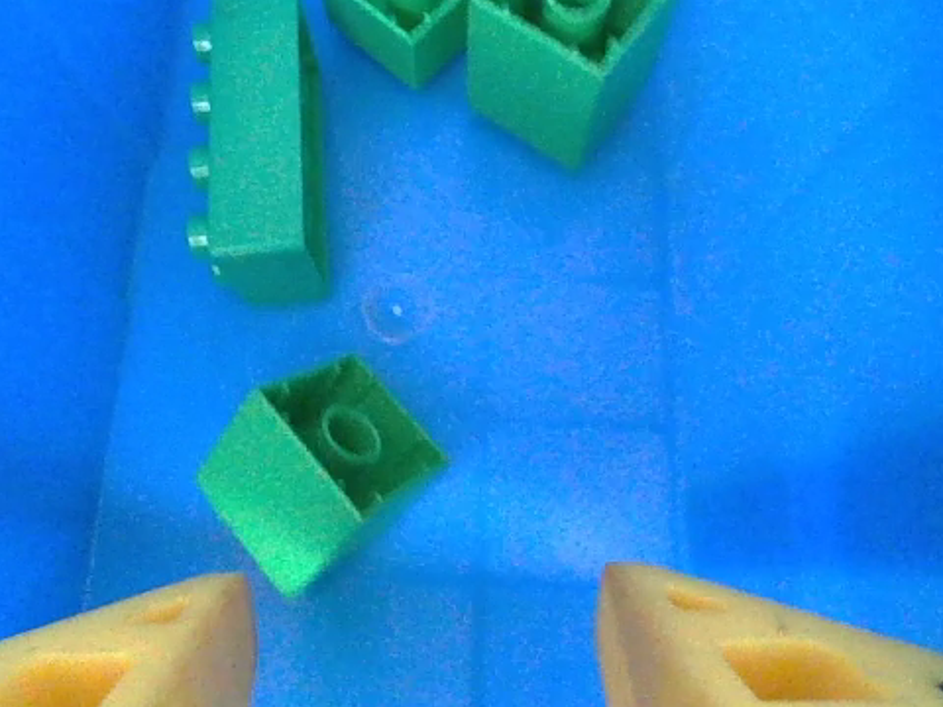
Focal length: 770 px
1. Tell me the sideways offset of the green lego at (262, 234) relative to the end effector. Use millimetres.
left 32 millimeters
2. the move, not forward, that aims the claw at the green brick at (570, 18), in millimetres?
right 30 millimeters; up 60 millimeters
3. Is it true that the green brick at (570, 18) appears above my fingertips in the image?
yes
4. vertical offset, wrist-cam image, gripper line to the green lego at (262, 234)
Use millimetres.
up 21 millimeters
